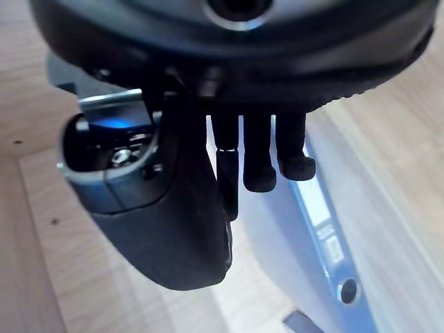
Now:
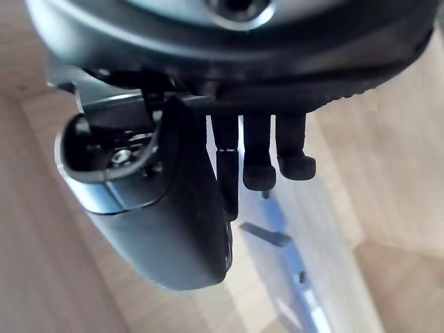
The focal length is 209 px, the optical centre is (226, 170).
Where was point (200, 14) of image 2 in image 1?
moved
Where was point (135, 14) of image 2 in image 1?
on the gripper
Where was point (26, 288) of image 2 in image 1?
out of view
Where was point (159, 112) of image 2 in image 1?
on the gripper
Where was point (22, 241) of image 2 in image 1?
out of view
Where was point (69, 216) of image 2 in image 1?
[16, 319]
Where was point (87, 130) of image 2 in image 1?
on the gripper
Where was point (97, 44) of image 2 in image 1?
on the gripper
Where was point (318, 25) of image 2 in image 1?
on the gripper
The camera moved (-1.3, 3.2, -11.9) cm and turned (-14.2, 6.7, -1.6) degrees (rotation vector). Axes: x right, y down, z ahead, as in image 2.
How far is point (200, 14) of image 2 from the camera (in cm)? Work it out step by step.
Match in image 1: it moved, so can't triangulate
Depth ≈ 3.6 cm
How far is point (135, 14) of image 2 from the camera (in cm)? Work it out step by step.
Match in image 1: it moves with the camera, so can't triangulate
Depth ≈ 3.7 cm
